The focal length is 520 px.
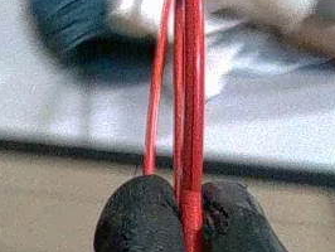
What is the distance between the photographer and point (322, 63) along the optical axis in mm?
396

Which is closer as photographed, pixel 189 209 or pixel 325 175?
pixel 189 209

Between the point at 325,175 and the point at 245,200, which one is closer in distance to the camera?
the point at 245,200

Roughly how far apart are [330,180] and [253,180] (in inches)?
1.71

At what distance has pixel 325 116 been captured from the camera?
336 mm

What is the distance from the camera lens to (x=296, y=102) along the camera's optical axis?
0.345m

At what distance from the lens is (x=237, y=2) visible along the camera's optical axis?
332mm

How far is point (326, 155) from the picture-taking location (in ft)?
0.991

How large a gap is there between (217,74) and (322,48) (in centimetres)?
9.0

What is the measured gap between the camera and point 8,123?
0.961 ft

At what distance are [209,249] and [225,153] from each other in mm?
220

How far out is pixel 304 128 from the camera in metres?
0.323

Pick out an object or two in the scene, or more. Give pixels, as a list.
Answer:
- red wire (190, 53)

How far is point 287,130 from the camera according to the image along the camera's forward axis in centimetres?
31.8

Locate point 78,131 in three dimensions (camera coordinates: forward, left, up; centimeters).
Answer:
(29.2, 5.1, -0.3)

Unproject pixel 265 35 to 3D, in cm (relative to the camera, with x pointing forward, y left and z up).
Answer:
(36.4, -6.7, 6.2)

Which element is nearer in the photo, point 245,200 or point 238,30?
point 245,200

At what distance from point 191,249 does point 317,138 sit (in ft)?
0.835
